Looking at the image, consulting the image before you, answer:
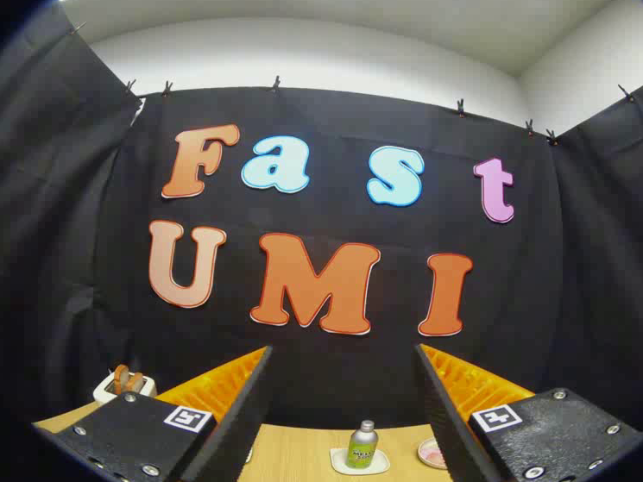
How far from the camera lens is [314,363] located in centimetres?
78.4

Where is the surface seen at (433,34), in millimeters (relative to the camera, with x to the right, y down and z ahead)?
(845, -1917, 1535)

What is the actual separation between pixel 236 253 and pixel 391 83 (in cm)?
151.9

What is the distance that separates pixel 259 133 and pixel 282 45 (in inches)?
47.76

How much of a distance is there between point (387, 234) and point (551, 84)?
2277mm

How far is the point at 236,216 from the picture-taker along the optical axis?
86.9 cm

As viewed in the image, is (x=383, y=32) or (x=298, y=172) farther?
(x=383, y=32)

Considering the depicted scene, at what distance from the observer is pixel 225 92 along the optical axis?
38.81 inches

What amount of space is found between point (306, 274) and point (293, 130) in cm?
57.6

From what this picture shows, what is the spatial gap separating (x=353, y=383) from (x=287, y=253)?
50.4 centimetres

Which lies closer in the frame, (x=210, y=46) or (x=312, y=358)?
(x=312, y=358)

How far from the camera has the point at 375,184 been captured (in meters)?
0.875

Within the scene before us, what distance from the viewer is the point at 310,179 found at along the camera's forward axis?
88.5 cm

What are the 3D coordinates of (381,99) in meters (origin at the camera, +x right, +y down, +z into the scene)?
(0.224, -0.646, 0.976)

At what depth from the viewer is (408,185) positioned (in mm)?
874

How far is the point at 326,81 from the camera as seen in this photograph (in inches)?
56.98

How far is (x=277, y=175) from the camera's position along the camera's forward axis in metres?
0.889

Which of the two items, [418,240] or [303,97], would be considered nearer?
[418,240]

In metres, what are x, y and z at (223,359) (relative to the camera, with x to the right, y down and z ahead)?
(-0.319, 0.431, 0.795)

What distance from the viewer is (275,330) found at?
805mm

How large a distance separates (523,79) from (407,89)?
1407 millimetres

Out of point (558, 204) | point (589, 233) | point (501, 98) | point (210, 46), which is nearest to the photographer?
point (589, 233)

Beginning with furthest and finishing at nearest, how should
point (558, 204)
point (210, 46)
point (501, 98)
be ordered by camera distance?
point (501, 98) > point (210, 46) > point (558, 204)
